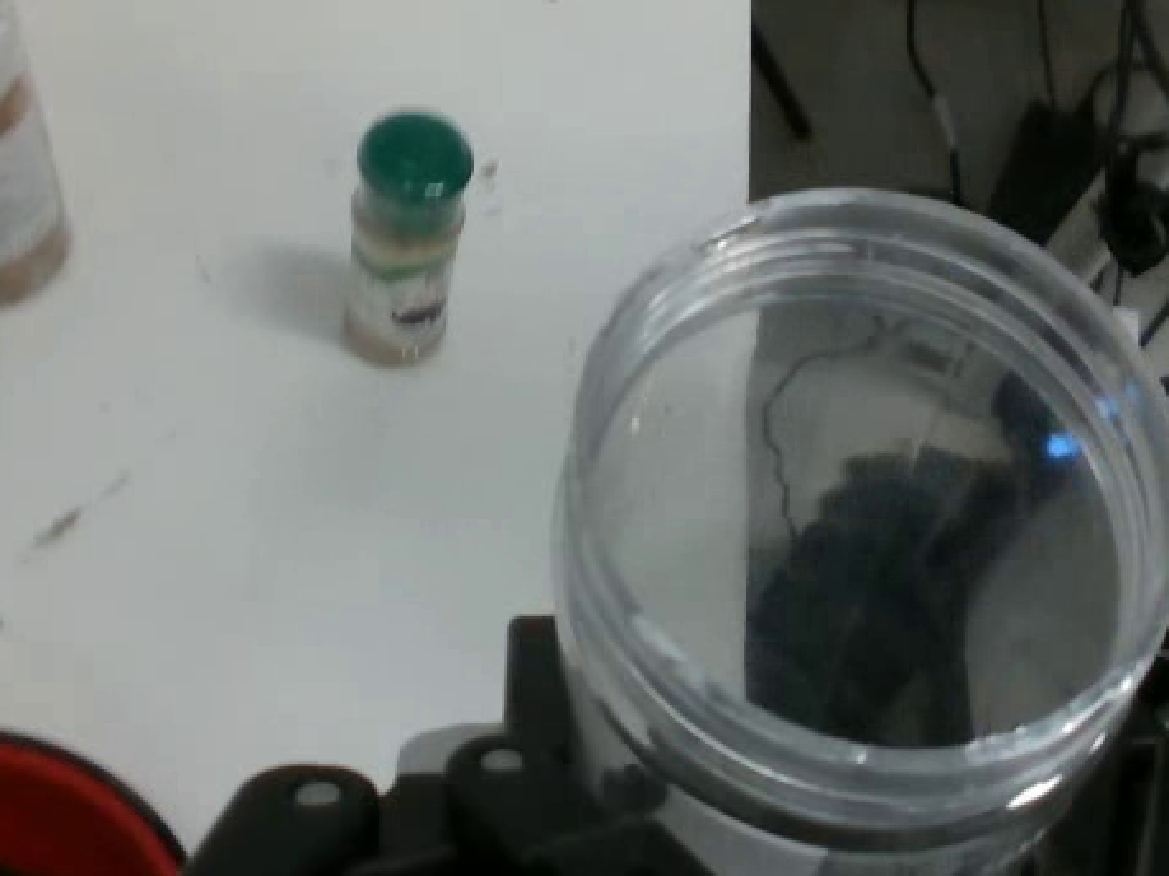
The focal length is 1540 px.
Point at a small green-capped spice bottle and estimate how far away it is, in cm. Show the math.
Pixel: (416, 161)
Opposite edges: (352, 232), (456, 243)
Apparent size = sqrt((456 - 352)^2 + (243 - 232)^2) = 105 px
Actual size ≈ 3.4 cm
Depth = focal length * actual size / apparent size = 1540 * 3.4 / 105 = 49.9 cm
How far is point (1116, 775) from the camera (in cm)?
15.9
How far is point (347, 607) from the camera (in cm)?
52.8
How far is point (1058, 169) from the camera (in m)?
1.293
